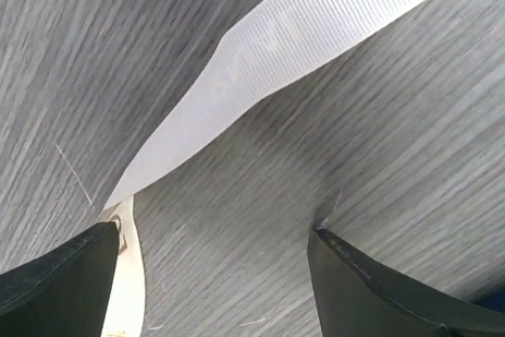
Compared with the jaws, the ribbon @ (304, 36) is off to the right.
